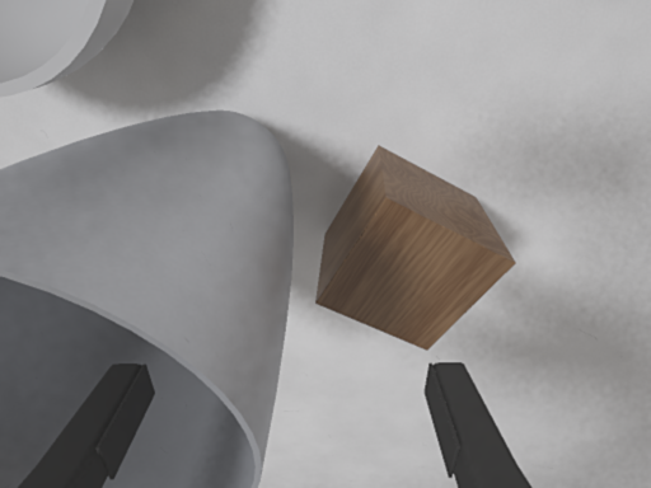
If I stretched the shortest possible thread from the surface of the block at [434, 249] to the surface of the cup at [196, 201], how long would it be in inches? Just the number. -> 0.7
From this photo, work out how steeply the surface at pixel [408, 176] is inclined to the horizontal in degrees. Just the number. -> 90
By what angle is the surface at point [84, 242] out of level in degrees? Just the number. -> 89
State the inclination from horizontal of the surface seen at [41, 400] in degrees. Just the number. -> 87
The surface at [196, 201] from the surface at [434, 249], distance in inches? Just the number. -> 3.6
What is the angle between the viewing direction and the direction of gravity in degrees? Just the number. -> 34
